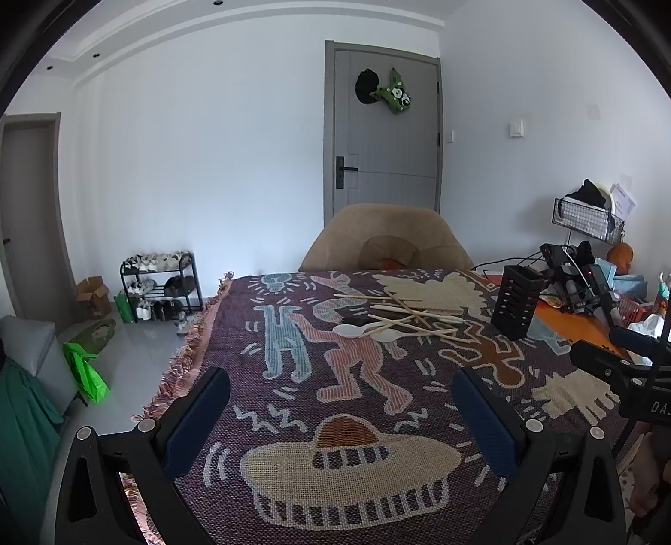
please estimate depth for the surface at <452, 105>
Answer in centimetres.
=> 147.1 cm
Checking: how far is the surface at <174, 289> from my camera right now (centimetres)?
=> 164.6 cm
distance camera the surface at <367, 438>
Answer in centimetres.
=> 24.2 cm
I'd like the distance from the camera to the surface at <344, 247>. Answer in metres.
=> 0.867 m
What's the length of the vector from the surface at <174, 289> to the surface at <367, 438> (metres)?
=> 1.846 m
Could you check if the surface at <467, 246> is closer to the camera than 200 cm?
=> yes
